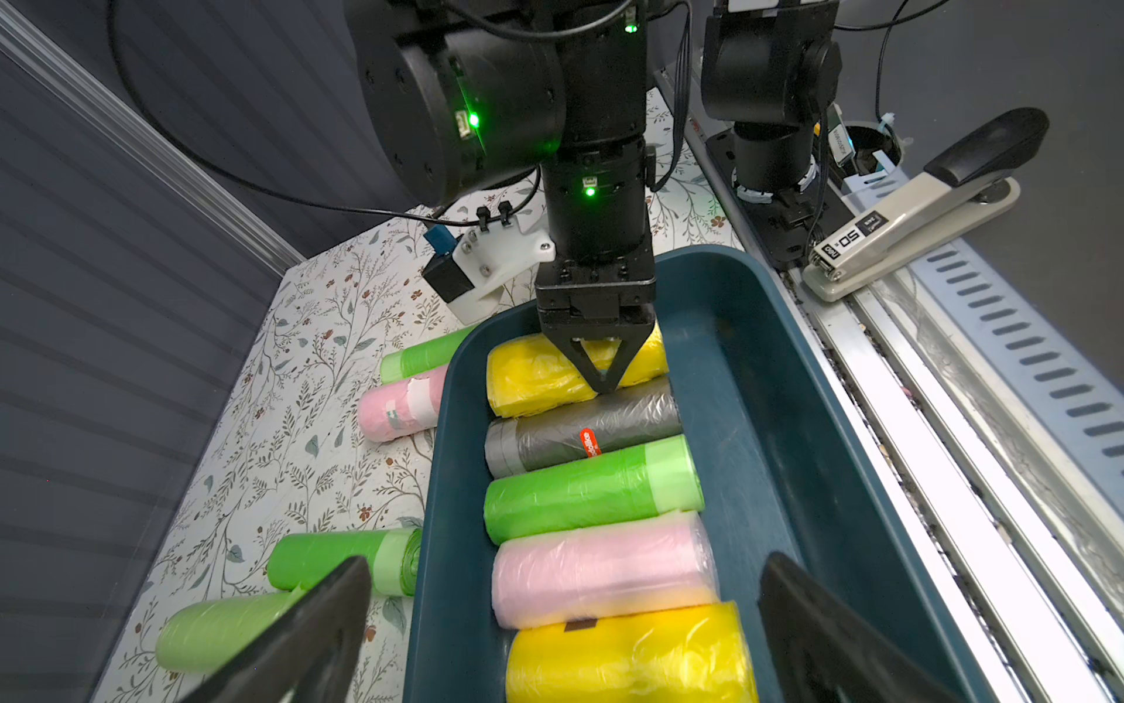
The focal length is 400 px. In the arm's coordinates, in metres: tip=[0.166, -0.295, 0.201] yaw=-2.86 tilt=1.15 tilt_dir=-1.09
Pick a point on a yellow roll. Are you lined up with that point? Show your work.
Yellow roll: at (535, 378)
Where the gripper would land, going straight down: (676, 619)
Offset right in the image ~ -0.074 m
Offset up in the image ~ 0.141 m
Image right, in the arm's axes = (cos(yaw), sin(yaw)) = (cos(-2.86), sin(-2.86)) = (-0.961, -0.278)
Image up, in the arm's axes = (-sin(yaw), cos(yaw)) = (0.278, -0.961)
Move = offset right * image right + offset up * image up = -0.074 * (-0.961, -0.278) + 0.141 * (0.278, -0.961) = (0.110, -0.115) m
Goal = tip + move = (0.166, -0.295) + (0.110, -0.115) = (0.276, -0.410) m
Length of the move = sqrt(0.110**2 + (-0.115)**2) = 0.159 m
Lined up (within 0.02 m)? 0.159 >= 0.02, so no
